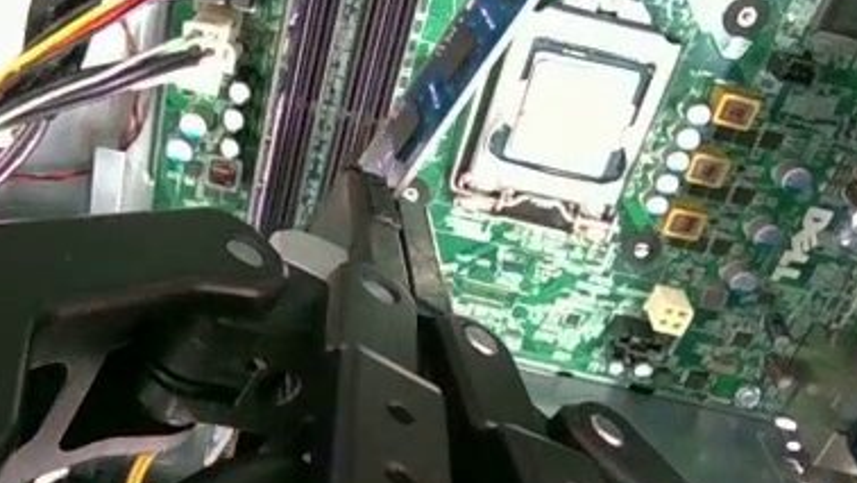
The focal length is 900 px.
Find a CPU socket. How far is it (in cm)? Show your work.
Position in the image: (567, 105)
Edge pixels: (521, 219), (602, 16)
Span in the image = √((602 - 521)² + (219 - 16)²) = 219 px
Actual span ≈ 6.5 cm
Distance = focal length × actual span / span in the image = 900 × 6.5 / 219 = 26.7 cm
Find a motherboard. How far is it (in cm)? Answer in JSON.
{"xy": [719, 173], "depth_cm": 25.9}
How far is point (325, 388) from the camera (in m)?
0.096
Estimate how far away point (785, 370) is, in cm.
29.9
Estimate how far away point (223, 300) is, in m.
0.107
